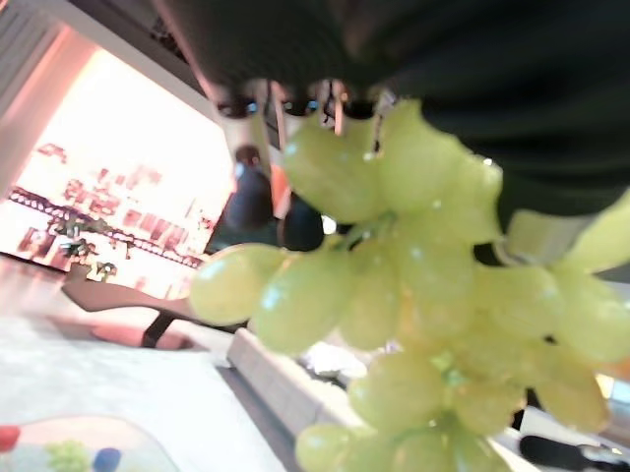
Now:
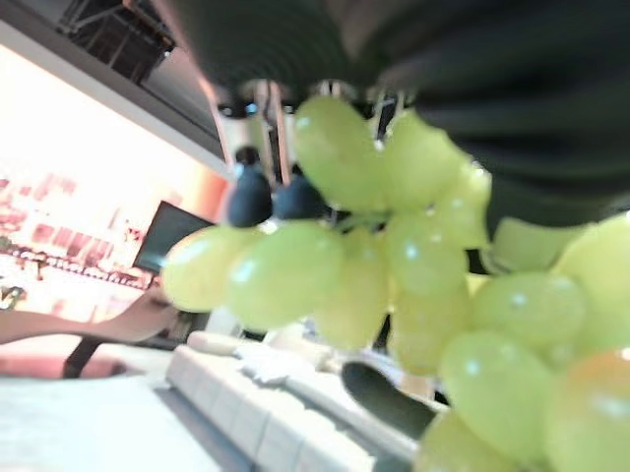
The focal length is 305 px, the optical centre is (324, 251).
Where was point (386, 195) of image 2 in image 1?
moved
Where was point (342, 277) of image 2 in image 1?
moved
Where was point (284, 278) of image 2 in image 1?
moved
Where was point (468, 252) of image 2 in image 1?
moved
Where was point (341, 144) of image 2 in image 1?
moved
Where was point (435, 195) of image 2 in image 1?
moved
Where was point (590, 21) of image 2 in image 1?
on the gripper
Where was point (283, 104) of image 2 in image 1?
on the gripper
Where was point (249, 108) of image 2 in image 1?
on the gripper
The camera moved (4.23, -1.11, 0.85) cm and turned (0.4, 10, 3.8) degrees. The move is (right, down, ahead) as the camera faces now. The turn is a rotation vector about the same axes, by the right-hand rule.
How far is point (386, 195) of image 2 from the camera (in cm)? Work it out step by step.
Same point in image 1: it moved, so can't triangulate
Depth by eye ≈ 9.5 cm
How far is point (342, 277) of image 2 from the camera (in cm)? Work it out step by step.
Same point in image 1: it moved, so can't triangulate
Depth by eye ≈ 8.5 cm
